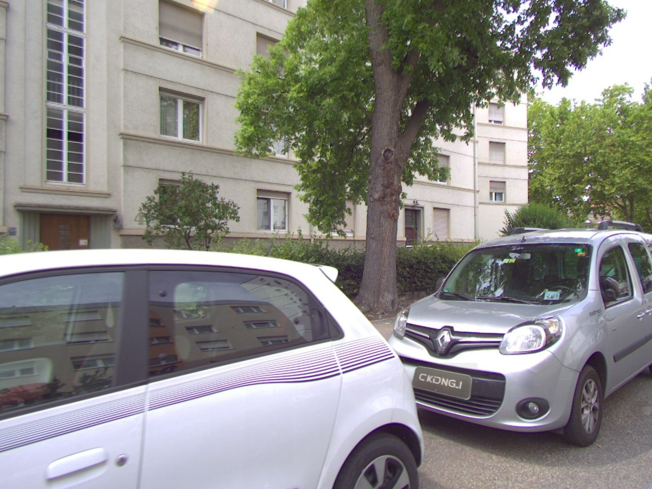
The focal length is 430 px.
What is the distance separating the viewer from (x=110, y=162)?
1388 centimetres

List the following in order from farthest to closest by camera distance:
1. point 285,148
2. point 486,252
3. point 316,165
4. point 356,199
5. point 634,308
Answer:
point 356,199 → point 316,165 → point 285,148 → point 486,252 → point 634,308

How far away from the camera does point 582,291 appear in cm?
357

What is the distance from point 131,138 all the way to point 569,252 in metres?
13.6

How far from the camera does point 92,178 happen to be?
44.9ft

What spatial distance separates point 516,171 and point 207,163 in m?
27.4

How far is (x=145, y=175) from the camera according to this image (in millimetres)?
14383

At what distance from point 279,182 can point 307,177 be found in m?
6.44

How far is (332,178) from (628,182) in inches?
1474

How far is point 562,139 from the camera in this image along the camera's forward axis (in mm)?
42506

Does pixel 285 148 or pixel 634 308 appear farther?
pixel 285 148

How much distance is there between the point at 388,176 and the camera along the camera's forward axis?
9062 millimetres

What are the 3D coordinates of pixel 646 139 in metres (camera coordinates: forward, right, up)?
(38.20, 29.12, 9.15)

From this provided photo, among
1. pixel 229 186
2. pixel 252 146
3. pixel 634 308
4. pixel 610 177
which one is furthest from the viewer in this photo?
pixel 610 177

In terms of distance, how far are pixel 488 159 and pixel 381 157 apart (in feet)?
88.5

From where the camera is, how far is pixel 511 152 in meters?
33.9

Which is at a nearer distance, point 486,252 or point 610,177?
point 486,252

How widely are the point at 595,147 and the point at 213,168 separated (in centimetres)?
3597

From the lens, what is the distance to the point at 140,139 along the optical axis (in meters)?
14.3

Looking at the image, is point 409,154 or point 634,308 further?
point 409,154

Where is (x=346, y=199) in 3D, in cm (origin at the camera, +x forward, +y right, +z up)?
(1101, 52, 112)

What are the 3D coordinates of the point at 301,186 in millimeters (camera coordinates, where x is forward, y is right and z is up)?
(11832, -676, 1519)

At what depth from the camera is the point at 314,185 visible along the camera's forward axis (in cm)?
1161
